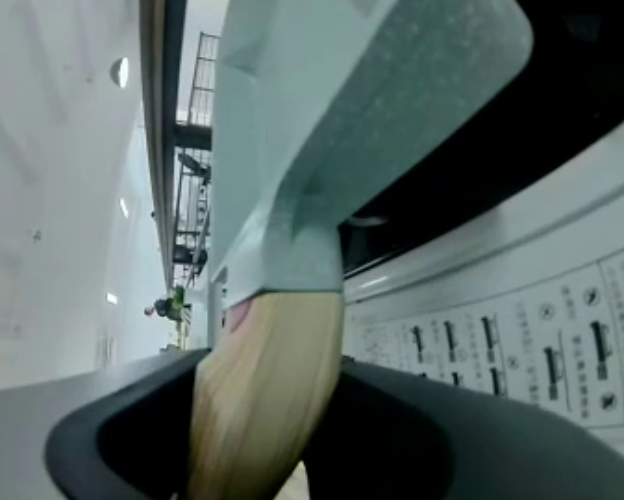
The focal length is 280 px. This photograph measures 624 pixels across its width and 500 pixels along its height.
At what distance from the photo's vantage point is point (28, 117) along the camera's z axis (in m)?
2.64

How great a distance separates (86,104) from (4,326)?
176.20 inches

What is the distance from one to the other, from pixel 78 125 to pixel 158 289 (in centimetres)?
422.0

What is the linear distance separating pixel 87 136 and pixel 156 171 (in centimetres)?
542.7

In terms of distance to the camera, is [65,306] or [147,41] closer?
[147,41]

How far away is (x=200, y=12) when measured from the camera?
16.572 ft

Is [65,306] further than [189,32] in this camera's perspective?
No

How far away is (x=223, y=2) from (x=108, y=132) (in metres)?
4.59

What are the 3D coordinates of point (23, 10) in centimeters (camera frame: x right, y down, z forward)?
(-382.8, -328.9, 166.4)

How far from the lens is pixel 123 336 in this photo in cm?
567.0

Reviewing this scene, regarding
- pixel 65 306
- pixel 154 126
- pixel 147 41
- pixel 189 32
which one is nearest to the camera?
pixel 147 41

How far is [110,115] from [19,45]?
254.5cm

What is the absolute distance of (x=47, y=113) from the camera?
3.07 meters

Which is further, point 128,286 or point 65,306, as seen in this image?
point 128,286

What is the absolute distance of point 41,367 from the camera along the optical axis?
127.29 inches

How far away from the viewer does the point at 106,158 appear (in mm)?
4407

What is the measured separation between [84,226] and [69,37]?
3608 mm

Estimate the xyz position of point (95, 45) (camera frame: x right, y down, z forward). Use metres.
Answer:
(-4.290, -4.197, 3.679)

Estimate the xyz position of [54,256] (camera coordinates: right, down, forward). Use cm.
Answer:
(-434.5, 24.6, 354.4)

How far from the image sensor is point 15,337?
292.0 centimetres

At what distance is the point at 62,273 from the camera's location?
144.14 inches

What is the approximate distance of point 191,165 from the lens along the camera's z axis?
5.70 metres

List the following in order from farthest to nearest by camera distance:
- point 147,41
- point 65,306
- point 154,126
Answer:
point 65,306
point 154,126
point 147,41
